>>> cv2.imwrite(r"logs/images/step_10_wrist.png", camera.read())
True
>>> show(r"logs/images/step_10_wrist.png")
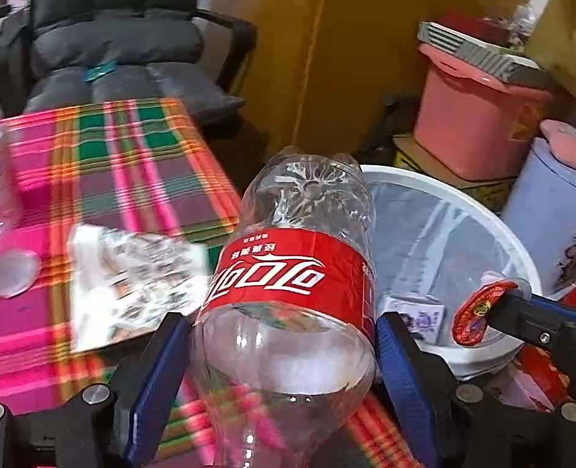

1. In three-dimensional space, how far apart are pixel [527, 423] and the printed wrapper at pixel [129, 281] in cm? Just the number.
20.6
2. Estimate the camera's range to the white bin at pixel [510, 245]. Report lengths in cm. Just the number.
33.4
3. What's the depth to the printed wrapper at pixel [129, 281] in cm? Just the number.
20.9
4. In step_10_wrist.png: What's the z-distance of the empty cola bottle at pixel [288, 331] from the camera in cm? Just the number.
9.8
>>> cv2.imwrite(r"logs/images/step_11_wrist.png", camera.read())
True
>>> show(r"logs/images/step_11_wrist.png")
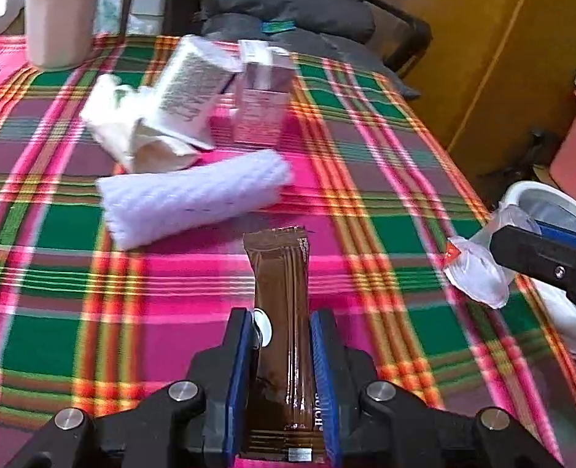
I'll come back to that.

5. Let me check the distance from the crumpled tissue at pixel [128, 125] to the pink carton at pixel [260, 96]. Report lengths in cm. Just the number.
9.7
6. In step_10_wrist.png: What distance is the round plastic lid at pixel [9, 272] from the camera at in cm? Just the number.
21.2
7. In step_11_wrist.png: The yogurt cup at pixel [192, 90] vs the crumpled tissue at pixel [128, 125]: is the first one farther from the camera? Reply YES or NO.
YES
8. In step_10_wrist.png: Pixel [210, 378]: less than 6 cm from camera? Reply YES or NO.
NO
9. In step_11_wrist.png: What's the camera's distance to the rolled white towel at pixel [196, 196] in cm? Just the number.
18.8
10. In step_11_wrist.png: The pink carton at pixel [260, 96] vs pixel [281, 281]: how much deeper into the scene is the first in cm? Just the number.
11.9
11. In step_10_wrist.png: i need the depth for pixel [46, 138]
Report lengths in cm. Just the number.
35.3
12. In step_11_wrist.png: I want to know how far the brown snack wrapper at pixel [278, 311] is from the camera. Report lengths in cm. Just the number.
12.2
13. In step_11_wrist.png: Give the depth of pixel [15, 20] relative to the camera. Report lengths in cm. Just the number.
65.1
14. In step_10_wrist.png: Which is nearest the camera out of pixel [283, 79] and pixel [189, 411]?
pixel [189, 411]
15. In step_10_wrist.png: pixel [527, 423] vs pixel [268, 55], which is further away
pixel [268, 55]
